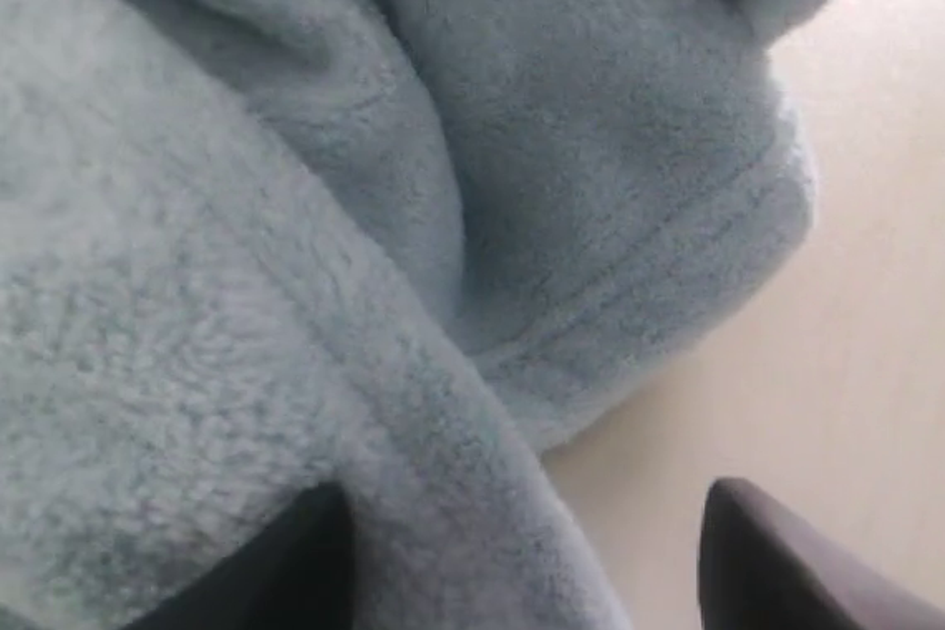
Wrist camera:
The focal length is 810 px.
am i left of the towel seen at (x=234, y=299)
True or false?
false
